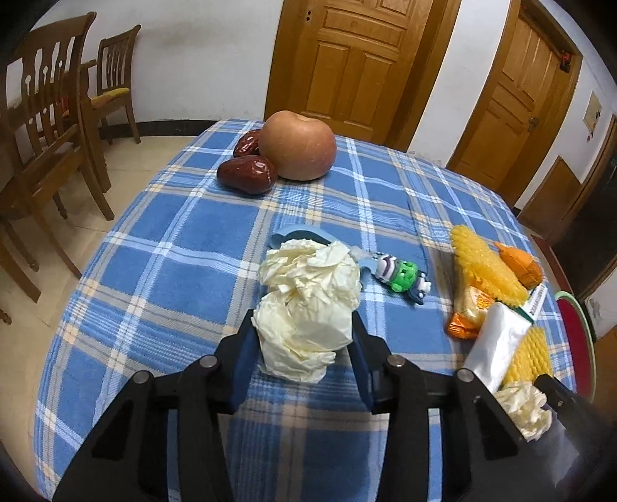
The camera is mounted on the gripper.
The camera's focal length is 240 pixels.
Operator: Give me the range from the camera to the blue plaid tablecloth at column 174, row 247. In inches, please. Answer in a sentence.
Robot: In this image, the depth of the blue plaid tablecloth at column 174, row 247 is roughly 6 inches.
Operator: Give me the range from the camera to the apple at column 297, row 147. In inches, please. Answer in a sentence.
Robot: In this image, the depth of the apple at column 297, row 147 is roughly 7 inches.
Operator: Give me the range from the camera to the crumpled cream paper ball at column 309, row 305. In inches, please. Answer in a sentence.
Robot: In this image, the depth of the crumpled cream paper ball at column 309, row 305 is roughly 4 inches.
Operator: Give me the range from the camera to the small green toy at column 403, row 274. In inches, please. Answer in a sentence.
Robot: In this image, the depth of the small green toy at column 403, row 274 is roughly 6 inches.
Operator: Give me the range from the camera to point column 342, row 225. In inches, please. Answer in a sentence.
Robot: In this image, the depth of point column 342, row 225 is roughly 8 inches.
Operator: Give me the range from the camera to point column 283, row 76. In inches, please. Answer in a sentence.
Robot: In this image, the depth of point column 283, row 76 is roughly 47 inches.
